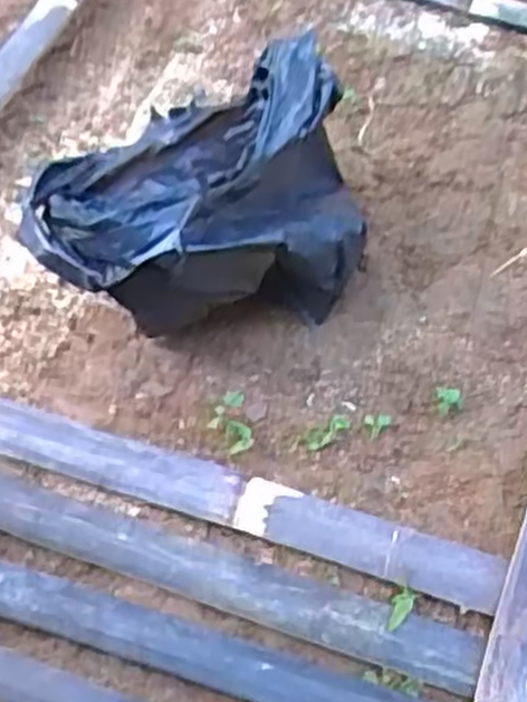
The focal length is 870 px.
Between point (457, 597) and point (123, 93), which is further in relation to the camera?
point (123, 93)

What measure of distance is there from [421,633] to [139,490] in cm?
18.3

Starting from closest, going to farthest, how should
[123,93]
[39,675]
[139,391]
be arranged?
1. [39,675]
2. [139,391]
3. [123,93]

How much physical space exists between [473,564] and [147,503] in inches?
7.53

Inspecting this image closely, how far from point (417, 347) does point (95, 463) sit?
21.7 cm

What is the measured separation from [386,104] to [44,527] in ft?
1.352

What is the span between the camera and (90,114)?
705mm

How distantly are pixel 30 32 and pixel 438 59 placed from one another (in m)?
0.320

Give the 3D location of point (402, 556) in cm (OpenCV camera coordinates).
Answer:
(7.8, 11.5, 46.9)

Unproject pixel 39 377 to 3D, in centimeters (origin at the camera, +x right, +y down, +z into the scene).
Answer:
(-14.1, 2.0, 56.9)

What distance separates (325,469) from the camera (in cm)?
52.6

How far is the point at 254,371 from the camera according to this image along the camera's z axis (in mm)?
566

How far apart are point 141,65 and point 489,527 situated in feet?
1.535

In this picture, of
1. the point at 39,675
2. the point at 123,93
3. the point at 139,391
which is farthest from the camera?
the point at 123,93

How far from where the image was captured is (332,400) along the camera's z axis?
1.810ft

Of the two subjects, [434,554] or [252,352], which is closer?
[434,554]

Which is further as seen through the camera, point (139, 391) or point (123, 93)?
point (123, 93)

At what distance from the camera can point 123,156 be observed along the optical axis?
57.5 centimetres

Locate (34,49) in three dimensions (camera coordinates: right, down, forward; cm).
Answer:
(-17.7, -23.1, 73.0)

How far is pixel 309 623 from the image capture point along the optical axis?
1.494 ft

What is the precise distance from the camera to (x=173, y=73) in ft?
2.390

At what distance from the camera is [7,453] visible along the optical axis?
529 mm

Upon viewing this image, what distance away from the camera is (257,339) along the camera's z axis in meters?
0.578
